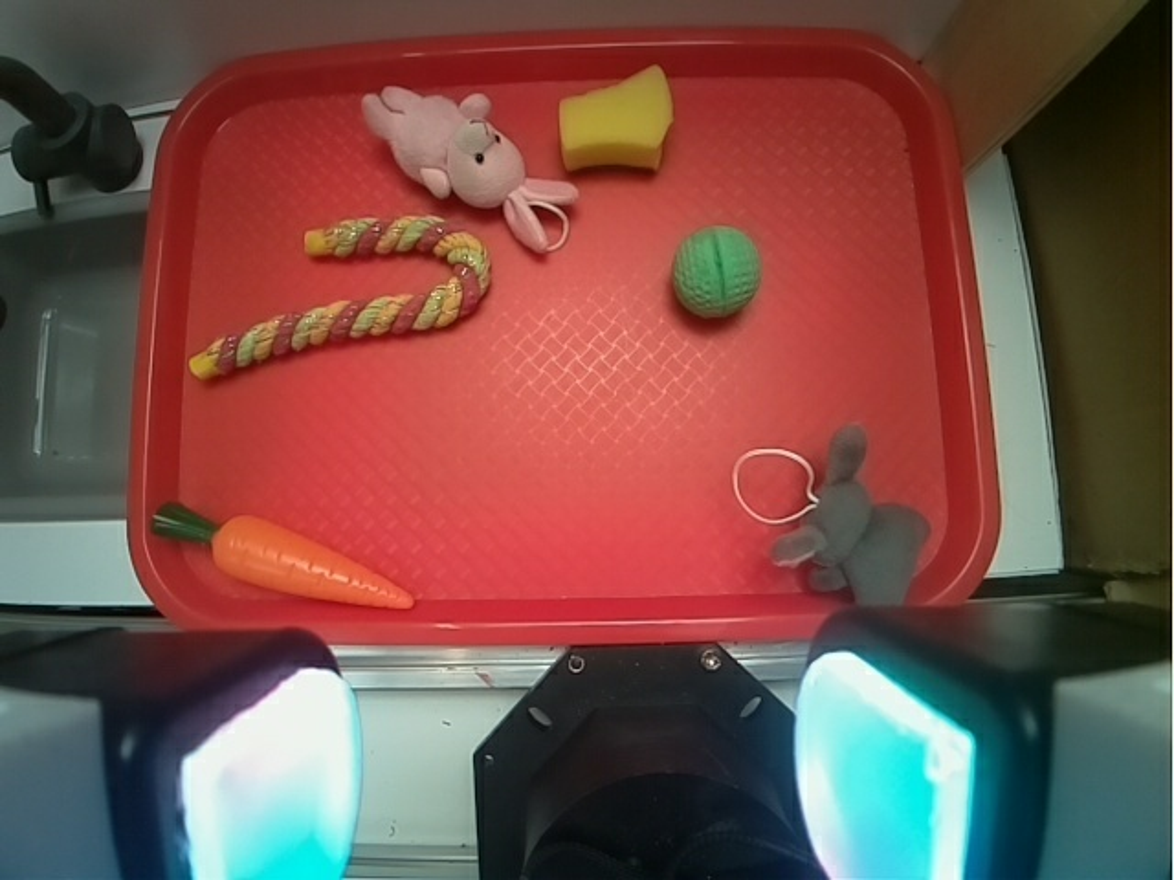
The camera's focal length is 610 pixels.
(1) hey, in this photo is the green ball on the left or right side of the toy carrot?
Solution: right
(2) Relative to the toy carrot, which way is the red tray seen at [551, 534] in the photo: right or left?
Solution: right
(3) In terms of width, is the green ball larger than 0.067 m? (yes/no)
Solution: no
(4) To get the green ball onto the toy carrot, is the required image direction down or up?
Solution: down
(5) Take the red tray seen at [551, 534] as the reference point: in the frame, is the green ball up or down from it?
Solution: up
